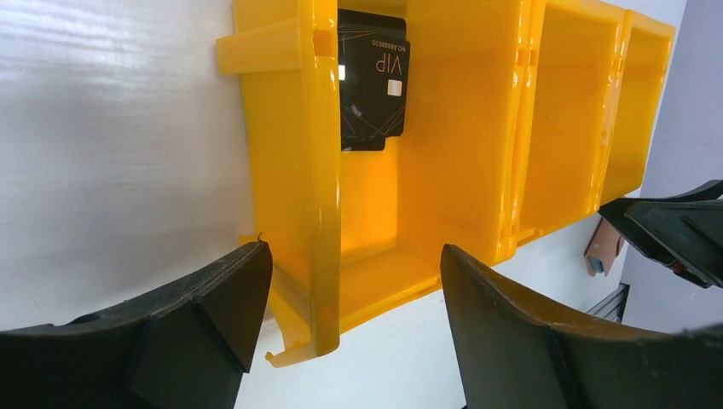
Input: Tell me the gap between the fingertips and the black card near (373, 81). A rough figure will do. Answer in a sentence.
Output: The distance from the fingertips to the black card near (373, 81) is 10 cm.
